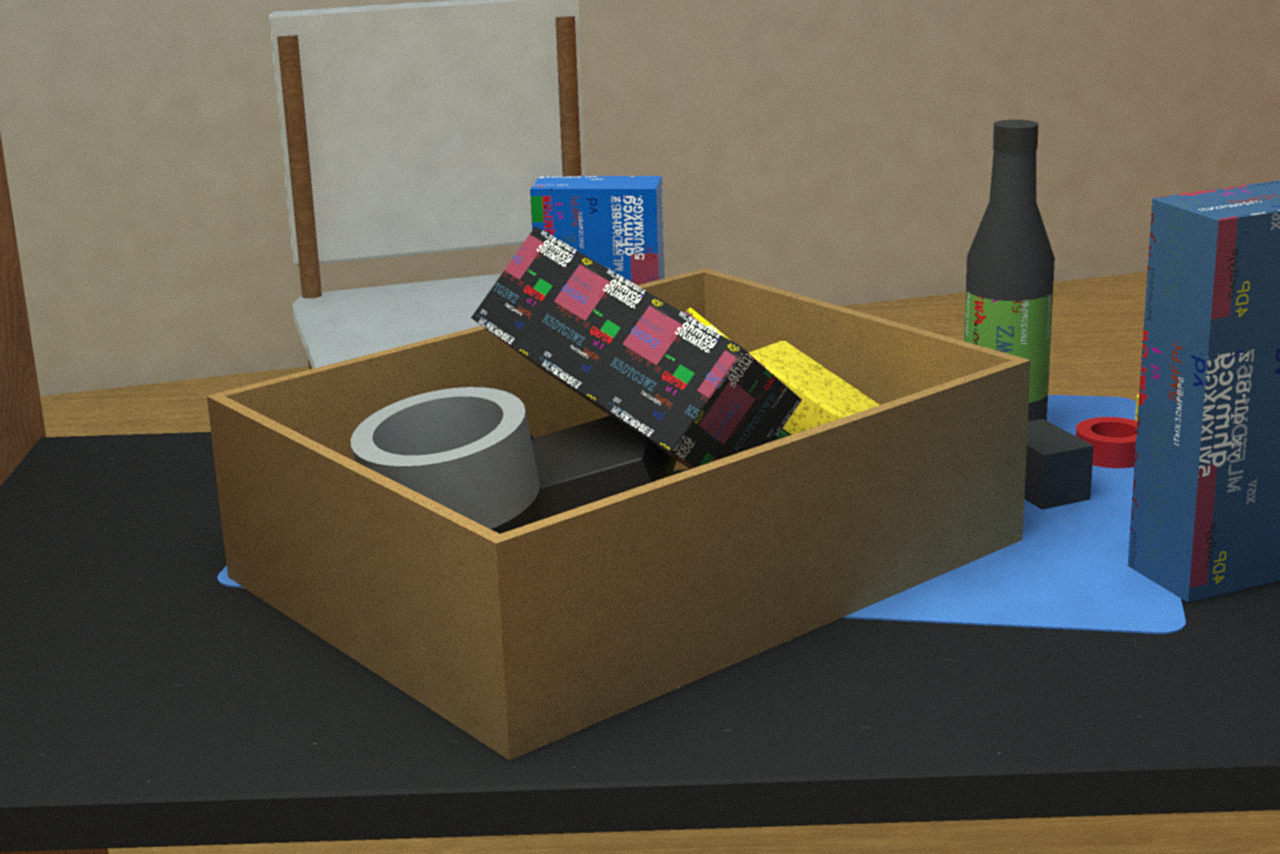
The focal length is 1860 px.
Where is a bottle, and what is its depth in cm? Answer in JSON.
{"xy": [1013, 263], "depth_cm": 126.3}
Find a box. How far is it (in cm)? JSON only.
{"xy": [634, 354], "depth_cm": 108.1}
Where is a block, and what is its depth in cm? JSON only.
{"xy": [1056, 466], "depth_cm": 121.5}
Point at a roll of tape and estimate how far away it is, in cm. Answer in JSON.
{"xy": [462, 474], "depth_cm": 102.3}
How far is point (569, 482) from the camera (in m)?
1.074
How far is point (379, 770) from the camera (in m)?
0.938
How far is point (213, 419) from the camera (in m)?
1.120
